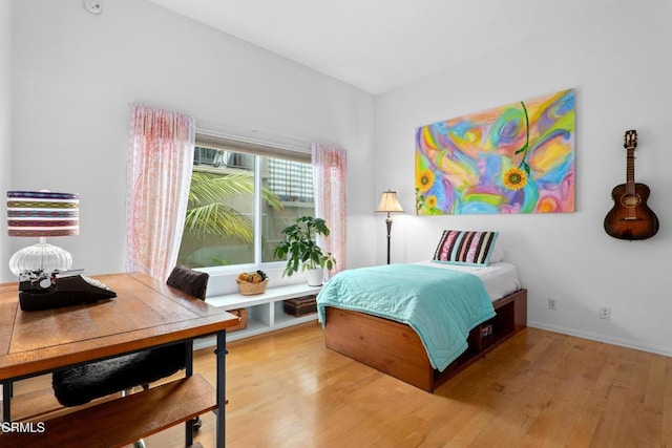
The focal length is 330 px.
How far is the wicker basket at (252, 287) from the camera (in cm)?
314.8
